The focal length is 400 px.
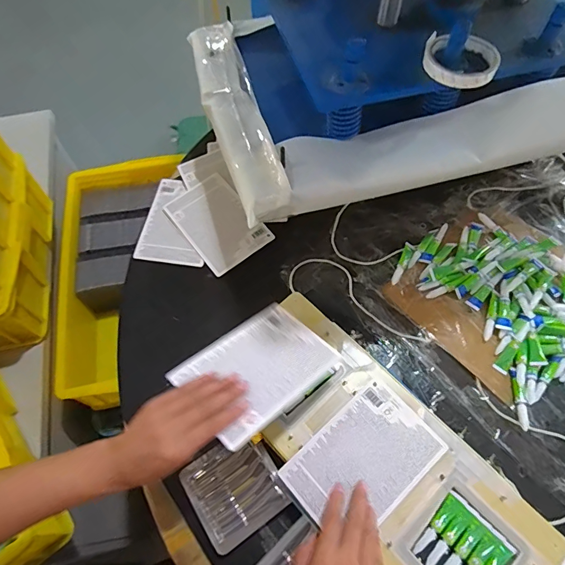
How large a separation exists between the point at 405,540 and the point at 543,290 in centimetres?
39.4

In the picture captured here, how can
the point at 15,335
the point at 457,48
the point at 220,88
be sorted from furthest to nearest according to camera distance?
the point at 15,335, the point at 220,88, the point at 457,48

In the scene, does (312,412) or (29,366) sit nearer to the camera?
(312,412)

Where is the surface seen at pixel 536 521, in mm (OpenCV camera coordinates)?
(278, 262, 442)

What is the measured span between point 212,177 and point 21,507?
53.1 centimetres

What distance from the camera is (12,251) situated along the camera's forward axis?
0.73 metres

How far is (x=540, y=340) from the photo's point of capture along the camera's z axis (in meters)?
0.57

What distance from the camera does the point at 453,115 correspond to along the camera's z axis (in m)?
0.54

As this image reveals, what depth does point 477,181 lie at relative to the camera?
71.8cm

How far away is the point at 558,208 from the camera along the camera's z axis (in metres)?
0.69

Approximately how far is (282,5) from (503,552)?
75.5 cm

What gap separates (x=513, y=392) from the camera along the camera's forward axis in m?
0.54

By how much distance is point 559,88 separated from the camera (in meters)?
0.55

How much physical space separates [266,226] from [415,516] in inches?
17.83

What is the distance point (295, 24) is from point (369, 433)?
0.56m

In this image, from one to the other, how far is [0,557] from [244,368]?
1.273 ft

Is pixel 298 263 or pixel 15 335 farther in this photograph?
pixel 15 335

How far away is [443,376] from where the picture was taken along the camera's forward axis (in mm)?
559

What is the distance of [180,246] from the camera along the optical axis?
662 millimetres

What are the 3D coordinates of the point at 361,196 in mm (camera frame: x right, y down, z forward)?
(107, -116, 544)

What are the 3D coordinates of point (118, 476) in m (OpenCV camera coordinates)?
(-0.158, 0.186, 0.388)

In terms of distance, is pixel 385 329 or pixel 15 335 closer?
pixel 385 329

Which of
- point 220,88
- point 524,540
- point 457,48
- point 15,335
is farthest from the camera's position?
point 15,335
